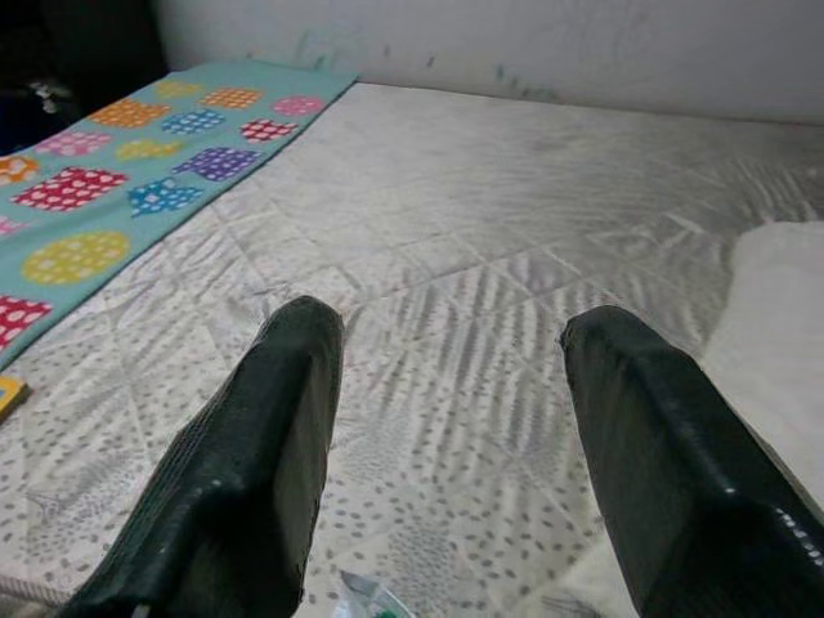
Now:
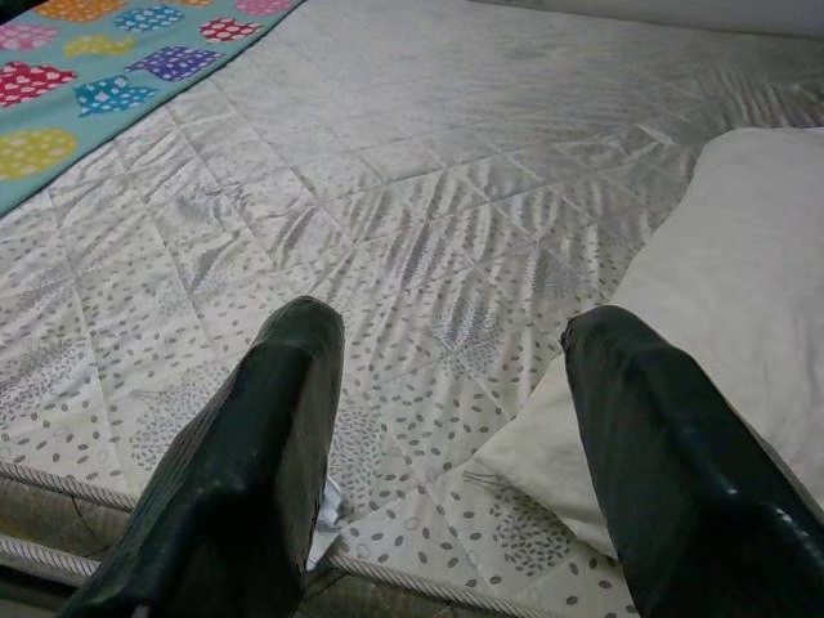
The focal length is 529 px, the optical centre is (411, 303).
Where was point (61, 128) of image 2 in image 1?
[113, 230]
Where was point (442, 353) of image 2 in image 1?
[504, 461]
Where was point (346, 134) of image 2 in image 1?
[386, 230]
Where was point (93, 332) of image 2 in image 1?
[150, 443]
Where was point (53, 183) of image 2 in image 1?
[107, 285]
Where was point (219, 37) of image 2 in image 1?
[258, 138]
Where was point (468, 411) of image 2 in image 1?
[538, 526]
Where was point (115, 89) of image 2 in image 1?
[164, 190]
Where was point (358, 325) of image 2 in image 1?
[416, 431]
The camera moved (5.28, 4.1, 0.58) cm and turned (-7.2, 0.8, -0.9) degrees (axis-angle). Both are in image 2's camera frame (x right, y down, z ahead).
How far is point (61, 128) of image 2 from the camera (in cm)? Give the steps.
Match in image 1: (113, 230)
Lens distortion: small
Without the rotation = (113, 230) rotated by (7.2, -0.8, 0.9) degrees = (97, 155)
Disparity in x = 97 - 61 = 36 px
Pixels from centre = 97 - 411 = -314 px
Depth = (focal length × move right - pixels from centre × move ahead) / disparity = (529 × 5.28 - (-314) × 0.58) / 36 = (2793.12 - (-182.12)) / 36 = 2975.24 / 36 = 82.6 cm
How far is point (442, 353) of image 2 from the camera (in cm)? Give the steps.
Match in image 1: (504, 461)
Lens distortion: small
Without the rotation = (504, 461) rotated by (7.2, -0.8, 0.9) degrees = (492, 392)
Disparity in x = 492 - 442 = 50 px
Pixels from centre = 492 - 411 = 81 px
Depth = (focal length × move right - pixels from centre × move ahead) / disparity = (529 × 5.28 - 81 × 0.58) / 50 = (2793.12 - 46.98) / 50 = 2746.14 / 50 = 54.9 cm
